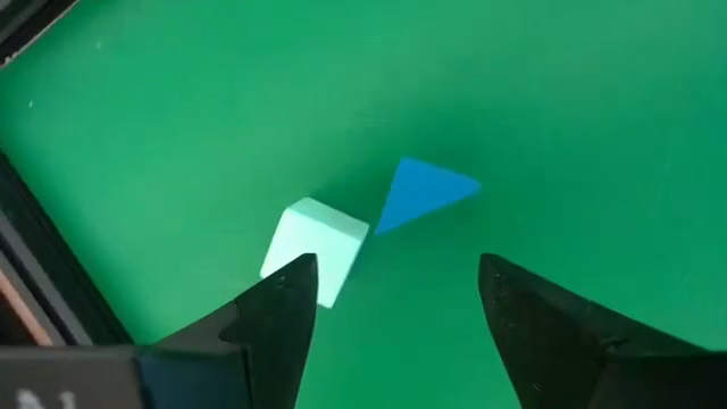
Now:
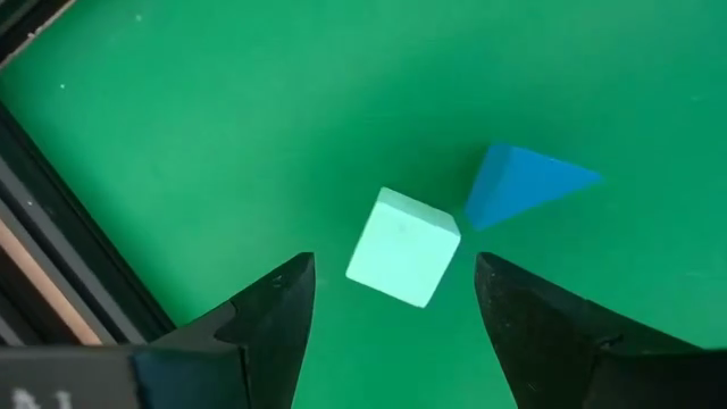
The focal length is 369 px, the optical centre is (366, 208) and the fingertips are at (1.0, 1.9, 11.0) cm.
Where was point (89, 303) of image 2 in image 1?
[41, 304]
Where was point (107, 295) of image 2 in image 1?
[58, 297]
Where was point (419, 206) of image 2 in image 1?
[326, 211]
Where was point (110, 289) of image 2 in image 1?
[62, 290]
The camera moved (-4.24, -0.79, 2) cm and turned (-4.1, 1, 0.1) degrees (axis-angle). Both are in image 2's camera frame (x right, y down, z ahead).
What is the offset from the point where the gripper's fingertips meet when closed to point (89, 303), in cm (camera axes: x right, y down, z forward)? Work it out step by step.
In image 1: (41, 304)
Lens distortion: small
With the camera's turn undone = (41, 304) rotated by (4.1, -1, -0.1) degrees = (35, 278)
Shift in x = 35 - 89 = -54 px
Pixels from centre = 35 - 366 = -331 px
Depth = (focal length * move right - pixels from centre * move ahead) / shift = (369 * (-4.24) - (-331) * 2) / (-54) = (-1564.56 - (-662)) / (-54) = -902.56 / (-54) = 16.7 cm
Right of the camera ~ -12.8 cm
Down from the camera ~ 4.4 cm
Offset = (right, down, depth) - fingertips = (-12.8, 4.4, 16.7) - (1.0, 1.9, 11.0) = (-13.8, 2.5, 5.7) cm
If I closed now, would that point be between the fingertips? no
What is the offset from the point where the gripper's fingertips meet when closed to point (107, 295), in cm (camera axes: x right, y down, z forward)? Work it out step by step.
In image 1: (58, 297)
Lens distortion: small
With the camera's turn undone = (58, 297) rotated by (4.1, -1, -0.1) degrees = (52, 271)
Shift in x = 52 - 107 = -55 px
Pixels from centre = 52 - 366 = -314 px
Depth = (focal length * move right - pixels from centre * move ahead) / shift = (369 * (-4.24) - (-314) * 2) / (-55) = (-1564.56 - (-628)) / (-55) = -936.56 / (-55) = 17.0 cm
Right of the camera ~ -12.1 cm
Down from the camera ~ 4.1 cm
Offset = (right, down, depth) - fingertips = (-12.1, 4.1, 17.0) - (1.0, 1.9, 11.0) = (-13.1, 2.2, 6.0) cm
If I closed now, would that point be between the fingertips? no
